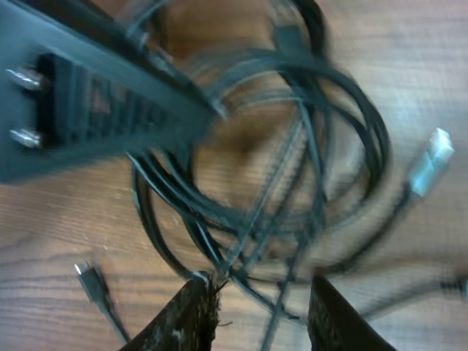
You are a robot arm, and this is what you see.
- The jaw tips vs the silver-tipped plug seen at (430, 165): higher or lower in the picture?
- The jaw tips are lower in the picture.
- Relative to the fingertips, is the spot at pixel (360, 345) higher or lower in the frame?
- In the frame, the spot at pixel (360, 345) appears lower than the fingertips.
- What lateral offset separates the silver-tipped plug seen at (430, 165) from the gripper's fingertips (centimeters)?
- Something like 8.6 centimeters right.
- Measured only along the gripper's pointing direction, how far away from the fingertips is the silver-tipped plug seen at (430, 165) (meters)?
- Roughly 0.081 meters ahead of the tips.
